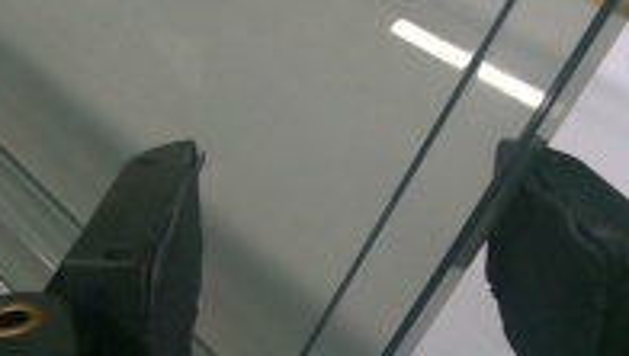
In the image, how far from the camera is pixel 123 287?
0.07m

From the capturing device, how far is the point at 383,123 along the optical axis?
197 millimetres

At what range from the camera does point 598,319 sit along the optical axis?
0.239ft

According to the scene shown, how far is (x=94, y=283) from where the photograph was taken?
0.07 meters

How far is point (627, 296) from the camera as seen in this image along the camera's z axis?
71 millimetres

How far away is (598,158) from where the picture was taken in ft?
0.64

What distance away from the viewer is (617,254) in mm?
71

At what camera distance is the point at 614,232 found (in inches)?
2.95
